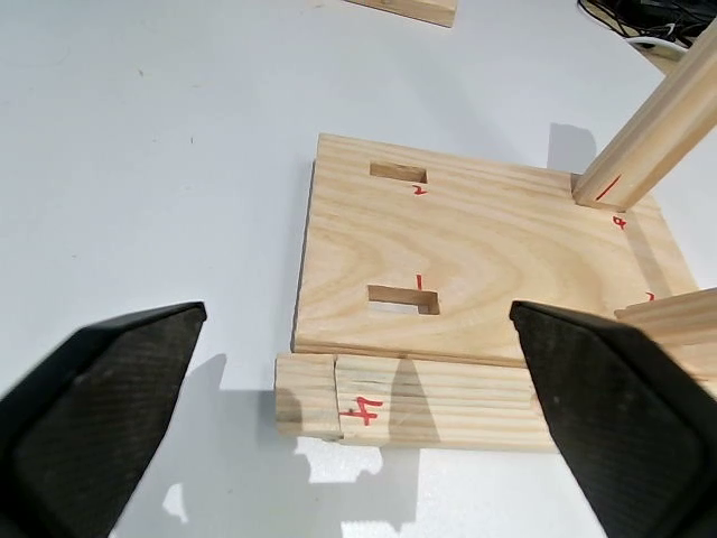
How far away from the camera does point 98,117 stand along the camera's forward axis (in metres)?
0.221

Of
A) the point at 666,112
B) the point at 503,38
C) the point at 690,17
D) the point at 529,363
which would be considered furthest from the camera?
the point at 690,17

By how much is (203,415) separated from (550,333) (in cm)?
13.8

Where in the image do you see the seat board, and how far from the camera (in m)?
(505, 247), 0.191 m

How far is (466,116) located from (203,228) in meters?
0.227

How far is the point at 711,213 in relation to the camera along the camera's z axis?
27.5cm

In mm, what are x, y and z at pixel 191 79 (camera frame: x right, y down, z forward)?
(-124, -156, 252)

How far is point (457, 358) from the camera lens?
15.9 cm

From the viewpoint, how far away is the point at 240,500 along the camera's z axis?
0.441 ft

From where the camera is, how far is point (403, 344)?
0.506ft

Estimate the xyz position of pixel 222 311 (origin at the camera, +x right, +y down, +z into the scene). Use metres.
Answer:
(-0.068, 0.011, 0.171)

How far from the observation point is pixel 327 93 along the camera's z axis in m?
0.268

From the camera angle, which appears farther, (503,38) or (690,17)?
(690,17)

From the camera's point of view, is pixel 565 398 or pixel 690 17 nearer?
pixel 565 398

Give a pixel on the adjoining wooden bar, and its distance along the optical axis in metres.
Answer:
(448, 409), 0.147 metres

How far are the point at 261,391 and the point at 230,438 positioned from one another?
2.2 centimetres

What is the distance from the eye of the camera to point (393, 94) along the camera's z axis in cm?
28.1

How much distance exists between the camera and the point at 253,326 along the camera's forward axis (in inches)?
6.65

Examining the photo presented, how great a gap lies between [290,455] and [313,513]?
0.92 inches

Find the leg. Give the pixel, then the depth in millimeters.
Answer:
(655, 130), 179 millimeters
